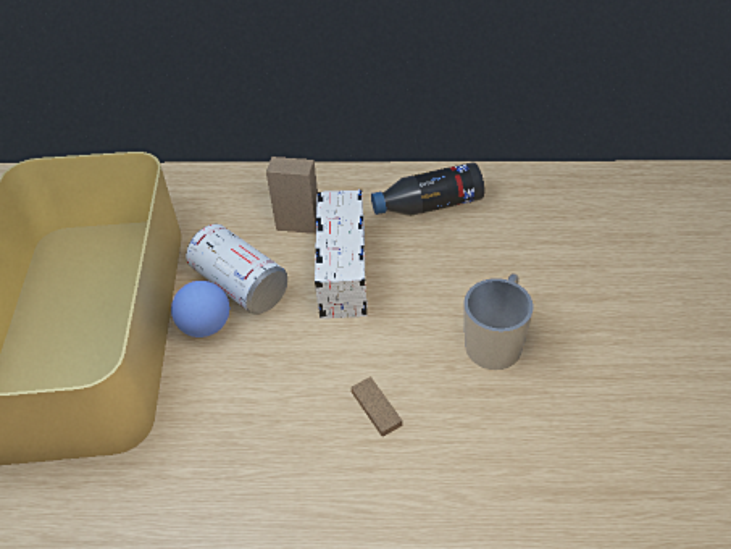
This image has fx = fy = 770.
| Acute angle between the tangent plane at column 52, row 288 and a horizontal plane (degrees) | 0 |
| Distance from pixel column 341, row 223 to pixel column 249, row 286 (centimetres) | 14 |
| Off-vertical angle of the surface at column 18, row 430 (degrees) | 0 |
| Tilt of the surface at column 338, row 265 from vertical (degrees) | 90 |
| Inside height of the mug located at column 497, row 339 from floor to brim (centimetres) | 8 |
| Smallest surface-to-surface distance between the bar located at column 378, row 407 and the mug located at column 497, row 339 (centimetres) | 11 |
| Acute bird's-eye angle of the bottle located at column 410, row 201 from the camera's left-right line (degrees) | 16 |
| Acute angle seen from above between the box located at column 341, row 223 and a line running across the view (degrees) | 89 |
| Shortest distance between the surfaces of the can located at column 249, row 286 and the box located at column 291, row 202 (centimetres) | 6 |
